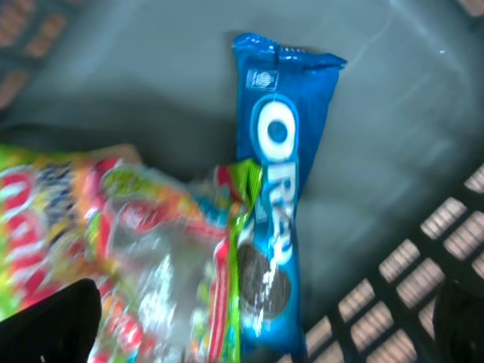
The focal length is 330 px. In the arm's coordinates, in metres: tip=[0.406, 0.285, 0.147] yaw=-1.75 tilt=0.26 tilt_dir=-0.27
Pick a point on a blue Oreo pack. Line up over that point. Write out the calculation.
Blue Oreo pack: pixel (288, 76)
Where the gripper would land: (256, 196)
Error right in the picture ≈ 0.019 m
Error up in the picture ≈ 0.077 m
Picture right, in the arm's axes = (cos(yaw), sin(yaw)) = (cos(-1.75), sin(-1.75)) = (-0.178, -0.984)
Picture up, in the arm's axes = (-sin(yaw), cos(yaw)) = (0.984, -0.178)
Move = error right * picture right + error up * picture up = 0.019 * (-0.178, -0.984) + 0.077 * (0.984, -0.178) = (0.072, -0.032) m
New position = tip + move = (0.406, 0.285) + (0.072, -0.032) = (0.478, 0.253) m
Distance to move = sqrt(0.072^2 + (-0.032)^2) = 0.079 m
Lined up already (within 0.02 m)? 0.079 >= 0.02, so no
